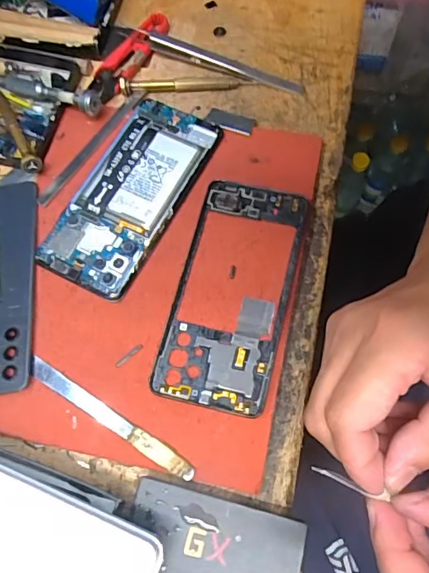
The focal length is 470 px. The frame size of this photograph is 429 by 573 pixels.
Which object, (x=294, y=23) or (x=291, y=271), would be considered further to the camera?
(x=294, y=23)

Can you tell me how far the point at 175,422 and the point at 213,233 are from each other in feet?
0.427

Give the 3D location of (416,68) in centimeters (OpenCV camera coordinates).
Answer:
(22.9, -24.5, 52.9)

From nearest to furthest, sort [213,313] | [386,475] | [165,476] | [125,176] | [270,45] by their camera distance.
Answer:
[386,475]
[165,476]
[213,313]
[125,176]
[270,45]

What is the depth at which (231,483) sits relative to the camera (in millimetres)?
272

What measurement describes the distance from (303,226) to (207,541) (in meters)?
0.207

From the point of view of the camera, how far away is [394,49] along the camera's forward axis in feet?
1.722

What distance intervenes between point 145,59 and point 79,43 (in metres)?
0.052

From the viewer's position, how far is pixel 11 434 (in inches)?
11.37

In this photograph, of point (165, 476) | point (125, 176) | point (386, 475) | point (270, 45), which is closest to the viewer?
point (386, 475)

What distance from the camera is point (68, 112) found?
37.1 centimetres

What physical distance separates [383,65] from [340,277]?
277mm

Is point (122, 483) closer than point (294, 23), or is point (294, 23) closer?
point (122, 483)

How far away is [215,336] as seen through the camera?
0.303 meters

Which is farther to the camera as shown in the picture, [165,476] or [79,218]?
[79,218]

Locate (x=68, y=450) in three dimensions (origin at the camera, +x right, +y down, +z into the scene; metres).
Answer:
(-0.088, 0.100, 0.285)

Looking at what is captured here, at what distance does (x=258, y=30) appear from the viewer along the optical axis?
39.8cm

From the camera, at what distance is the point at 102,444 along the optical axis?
0.284 m

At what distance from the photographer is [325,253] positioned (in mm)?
325

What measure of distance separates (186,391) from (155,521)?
7.4 centimetres

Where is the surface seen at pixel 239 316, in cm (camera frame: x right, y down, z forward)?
(1.7, 2.0, 30.6)

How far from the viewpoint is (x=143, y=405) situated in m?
0.290

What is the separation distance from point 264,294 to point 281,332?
28mm
